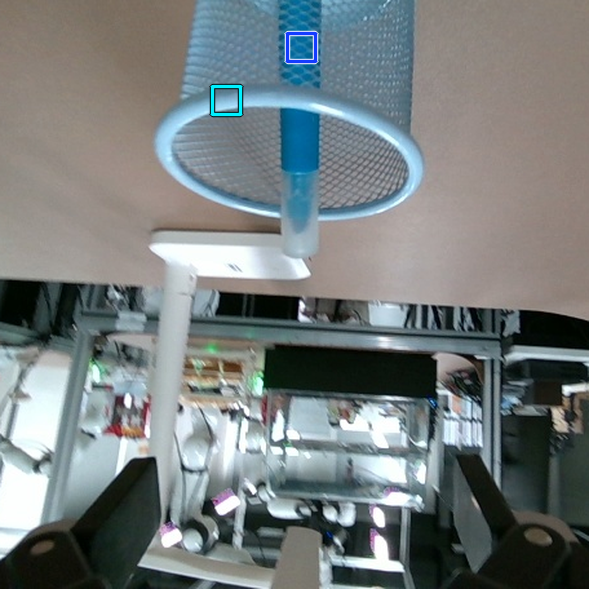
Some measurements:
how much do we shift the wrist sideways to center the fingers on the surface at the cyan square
left by 1.9 centimeters
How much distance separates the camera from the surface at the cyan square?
12.8 centimeters
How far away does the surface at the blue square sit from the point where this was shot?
13.3 centimeters
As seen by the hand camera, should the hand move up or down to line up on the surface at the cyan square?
up
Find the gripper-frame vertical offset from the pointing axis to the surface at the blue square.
up by 12.5 centimeters
